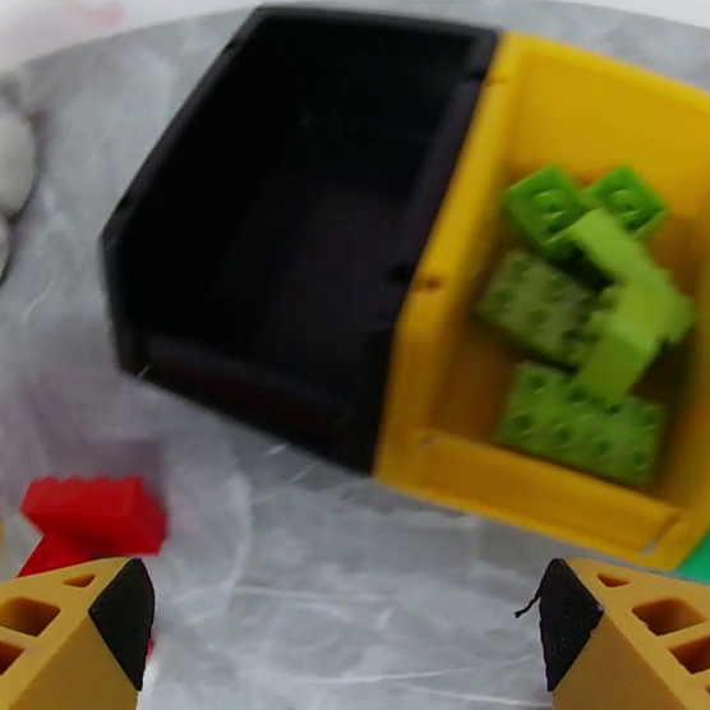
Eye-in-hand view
After the wrist spins the camera 180 degrees about its viewing axis, where does the yellow container at pixel x=588, y=113 appear, left or right? -> left
Hit the yellow container at pixel x=588, y=113 from its left side, as seen in the image: would it move toward the picture's middle? -> no
